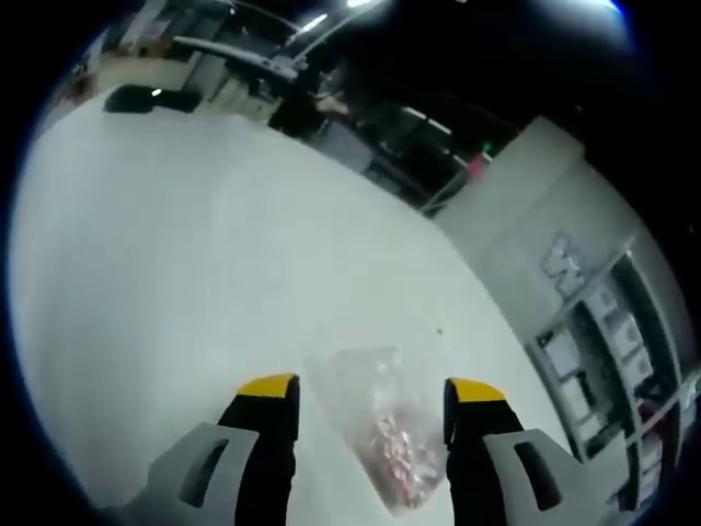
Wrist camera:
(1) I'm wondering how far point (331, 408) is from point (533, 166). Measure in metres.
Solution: ~2.780 m
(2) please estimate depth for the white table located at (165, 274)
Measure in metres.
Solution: About 0.105 m.
